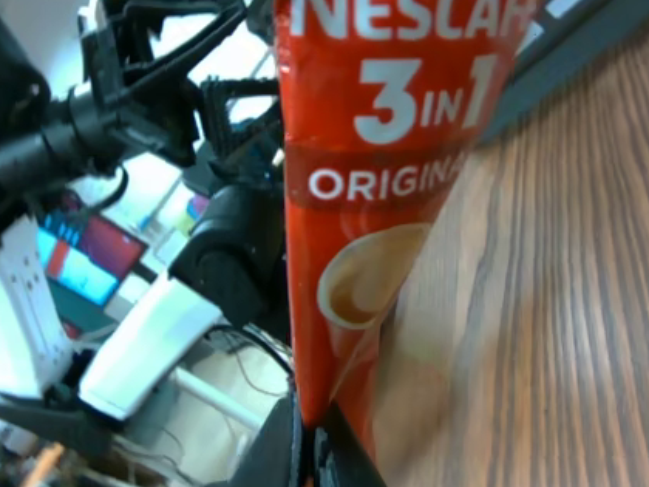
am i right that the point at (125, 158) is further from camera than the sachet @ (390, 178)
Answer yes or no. yes
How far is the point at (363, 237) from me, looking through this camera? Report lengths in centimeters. That's 6.6 centimeters.
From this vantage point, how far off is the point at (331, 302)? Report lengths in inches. That's 2.9 inches.
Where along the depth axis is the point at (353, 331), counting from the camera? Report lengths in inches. Approximately 3.0 inches.
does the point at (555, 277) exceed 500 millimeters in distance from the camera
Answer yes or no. no
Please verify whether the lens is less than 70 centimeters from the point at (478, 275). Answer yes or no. yes
